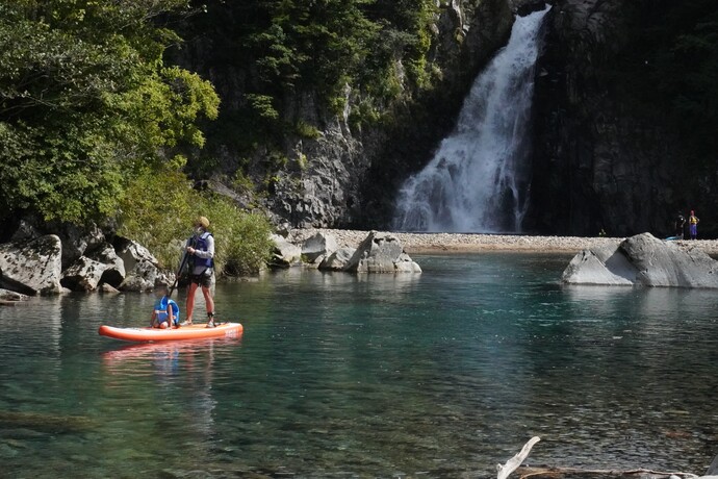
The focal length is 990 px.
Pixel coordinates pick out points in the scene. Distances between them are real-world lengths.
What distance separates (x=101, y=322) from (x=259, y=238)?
15453 mm

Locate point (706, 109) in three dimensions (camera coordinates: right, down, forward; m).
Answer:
(22.75, -8.49, 65.19)

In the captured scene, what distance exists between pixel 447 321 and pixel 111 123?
13.2 m

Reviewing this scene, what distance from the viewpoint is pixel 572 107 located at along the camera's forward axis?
231 feet

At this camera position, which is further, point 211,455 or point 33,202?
point 33,202

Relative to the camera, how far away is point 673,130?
6925 cm

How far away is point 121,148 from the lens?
3225 centimetres

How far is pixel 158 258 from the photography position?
33188 mm

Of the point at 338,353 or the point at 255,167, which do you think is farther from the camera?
the point at 255,167

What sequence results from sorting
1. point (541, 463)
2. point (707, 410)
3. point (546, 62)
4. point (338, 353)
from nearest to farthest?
point (541, 463) < point (707, 410) < point (338, 353) < point (546, 62)

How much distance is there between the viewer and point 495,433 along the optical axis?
12758 millimetres

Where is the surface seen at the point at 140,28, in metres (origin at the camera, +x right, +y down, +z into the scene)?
(-7.60, -7.35, 34.69)

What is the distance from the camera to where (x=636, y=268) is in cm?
3534

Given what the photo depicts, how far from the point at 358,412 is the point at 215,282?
20865 millimetres

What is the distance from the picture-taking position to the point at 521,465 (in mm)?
11188

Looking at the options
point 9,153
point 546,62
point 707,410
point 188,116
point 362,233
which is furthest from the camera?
point 546,62

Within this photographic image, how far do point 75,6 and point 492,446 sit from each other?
23910 mm

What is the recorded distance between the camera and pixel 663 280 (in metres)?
34.8

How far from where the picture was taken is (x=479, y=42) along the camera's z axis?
74.2 m

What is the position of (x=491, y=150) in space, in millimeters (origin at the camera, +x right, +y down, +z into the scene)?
(9372, -6285, 70250)

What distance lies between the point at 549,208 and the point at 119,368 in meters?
55.0

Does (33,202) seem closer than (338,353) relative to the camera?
No

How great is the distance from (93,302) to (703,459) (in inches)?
751
